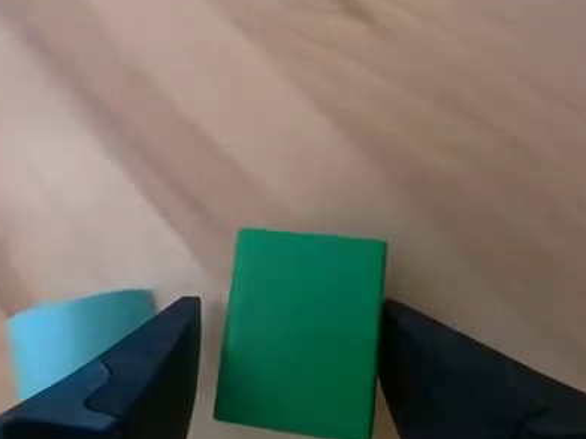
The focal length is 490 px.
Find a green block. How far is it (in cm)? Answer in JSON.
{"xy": [296, 366], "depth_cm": 9.0}
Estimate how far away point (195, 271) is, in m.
0.12
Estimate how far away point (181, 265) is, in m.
0.12
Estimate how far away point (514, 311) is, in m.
0.10
